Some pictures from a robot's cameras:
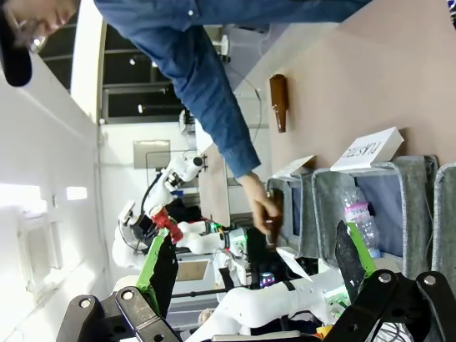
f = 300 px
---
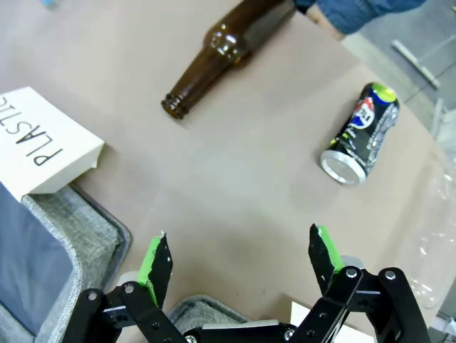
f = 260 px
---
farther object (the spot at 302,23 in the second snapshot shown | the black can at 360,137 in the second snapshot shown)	The spot at 302,23 in the second snapshot shown
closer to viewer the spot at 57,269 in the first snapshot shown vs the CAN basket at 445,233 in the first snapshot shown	The CAN basket at 445,233 in the first snapshot shown
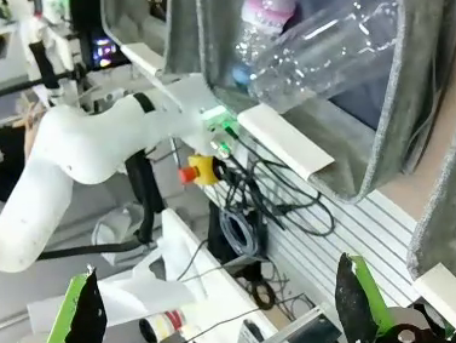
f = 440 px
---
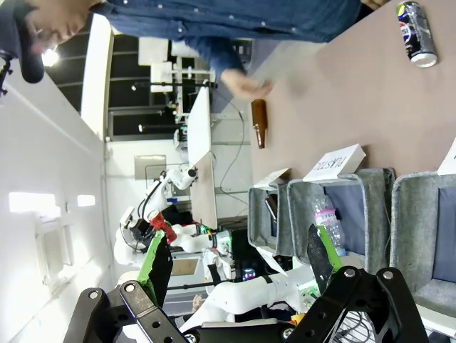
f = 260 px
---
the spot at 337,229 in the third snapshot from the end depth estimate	232 millimeters
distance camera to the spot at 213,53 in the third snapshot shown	482 millimeters
